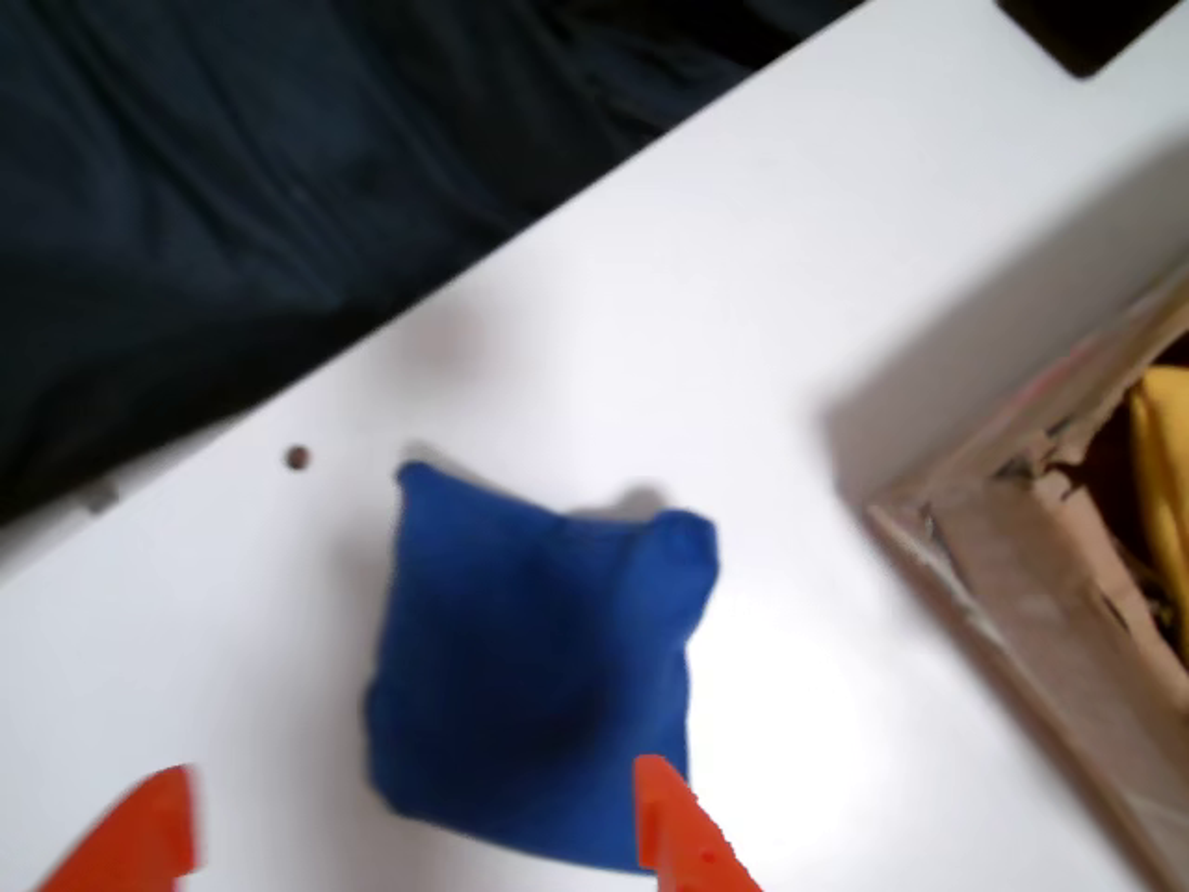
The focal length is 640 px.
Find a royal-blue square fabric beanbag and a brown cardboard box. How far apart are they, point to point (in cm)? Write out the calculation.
Royal-blue square fabric beanbag: at (530, 677), depth: about 16.6 cm
Brown cardboard box: at (1043, 593), depth: about 13.0 cm
Gap in the image plane: about 11.0 cm
Depth gap = 16.6 - 13.0 = 3.6 cm
Total distance = sqrt(gap in the image plane^2 + depth gap^2) = sqrt(11.0^2 + 3.6^2) = 11.6 cm
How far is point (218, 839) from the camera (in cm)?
19.8
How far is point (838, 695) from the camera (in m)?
0.187
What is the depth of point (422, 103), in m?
0.249
